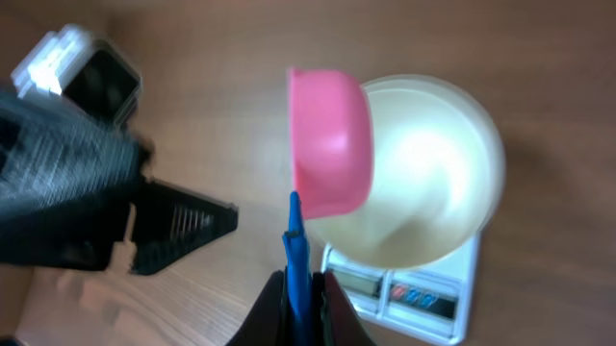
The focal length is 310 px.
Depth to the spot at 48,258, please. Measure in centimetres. The camera is 14.4cm from the spot at 48,258.
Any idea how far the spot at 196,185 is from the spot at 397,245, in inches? My estimate is 13.7in.
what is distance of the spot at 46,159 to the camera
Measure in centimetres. That's 11.2cm.
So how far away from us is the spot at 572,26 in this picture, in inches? It's about 12.3in away.
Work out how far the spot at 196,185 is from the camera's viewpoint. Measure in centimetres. Somewhere near 51.5cm.
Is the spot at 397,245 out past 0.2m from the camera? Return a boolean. True
